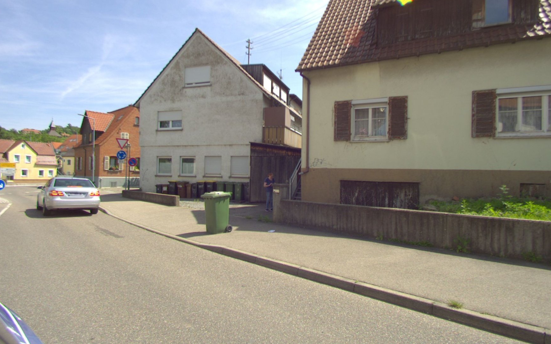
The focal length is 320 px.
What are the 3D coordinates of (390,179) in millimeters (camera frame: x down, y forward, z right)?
(215, 10141, 3657)

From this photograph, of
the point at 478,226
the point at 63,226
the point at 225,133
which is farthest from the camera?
the point at 225,133

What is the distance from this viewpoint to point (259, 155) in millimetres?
17463

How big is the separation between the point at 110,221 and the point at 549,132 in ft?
47.5

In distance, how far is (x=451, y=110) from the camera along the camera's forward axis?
31.1 feet

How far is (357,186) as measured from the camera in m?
10.6

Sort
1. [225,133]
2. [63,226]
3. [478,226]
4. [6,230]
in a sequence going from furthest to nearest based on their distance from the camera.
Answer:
[225,133] → [63,226] → [6,230] → [478,226]

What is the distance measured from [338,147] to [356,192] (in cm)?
160

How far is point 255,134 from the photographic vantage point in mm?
19078

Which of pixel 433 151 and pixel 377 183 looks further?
pixel 377 183

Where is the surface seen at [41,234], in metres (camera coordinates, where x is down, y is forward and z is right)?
(1.69, 8.62, -6.48)

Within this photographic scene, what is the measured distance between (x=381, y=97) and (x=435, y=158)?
2.48 m

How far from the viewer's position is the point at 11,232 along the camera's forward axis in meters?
8.87

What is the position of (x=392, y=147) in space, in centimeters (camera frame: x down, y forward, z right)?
(-76, 1014, 372)

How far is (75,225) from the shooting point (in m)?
10.6

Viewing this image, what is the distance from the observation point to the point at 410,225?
6.77 metres

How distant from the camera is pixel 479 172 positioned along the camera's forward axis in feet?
30.1

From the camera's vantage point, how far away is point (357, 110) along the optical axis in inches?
424

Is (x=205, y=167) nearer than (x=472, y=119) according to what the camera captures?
No

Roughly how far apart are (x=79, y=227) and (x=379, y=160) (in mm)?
9954

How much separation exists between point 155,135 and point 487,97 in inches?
739

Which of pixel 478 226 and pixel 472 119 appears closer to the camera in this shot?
pixel 478 226

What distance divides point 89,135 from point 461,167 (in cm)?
3882
